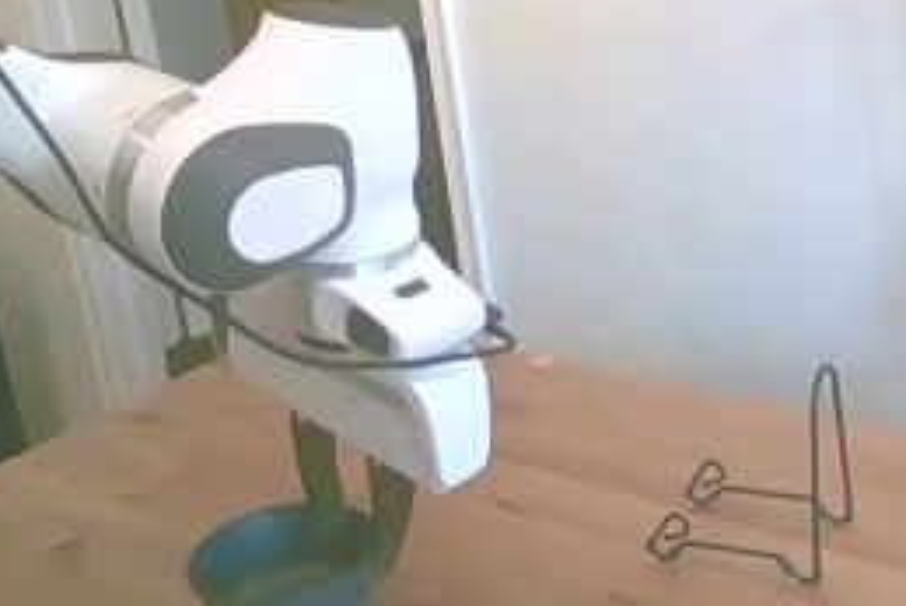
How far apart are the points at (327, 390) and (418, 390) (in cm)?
9.5
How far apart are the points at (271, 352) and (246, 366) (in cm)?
3.4
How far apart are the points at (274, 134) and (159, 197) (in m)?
0.062
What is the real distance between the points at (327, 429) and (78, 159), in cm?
24.3
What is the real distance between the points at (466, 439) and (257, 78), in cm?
22.6
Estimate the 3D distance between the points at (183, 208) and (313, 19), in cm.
12.3
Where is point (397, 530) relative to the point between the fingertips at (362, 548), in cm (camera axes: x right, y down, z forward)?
2.4, -1.8, -2.7
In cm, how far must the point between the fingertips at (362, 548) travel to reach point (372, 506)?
5.8
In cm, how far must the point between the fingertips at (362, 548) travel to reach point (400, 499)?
6.2
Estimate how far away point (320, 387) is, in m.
0.801
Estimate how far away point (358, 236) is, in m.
0.732
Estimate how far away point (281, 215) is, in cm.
66.5
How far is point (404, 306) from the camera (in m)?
0.731
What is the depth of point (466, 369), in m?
0.741
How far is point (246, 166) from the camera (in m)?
0.647
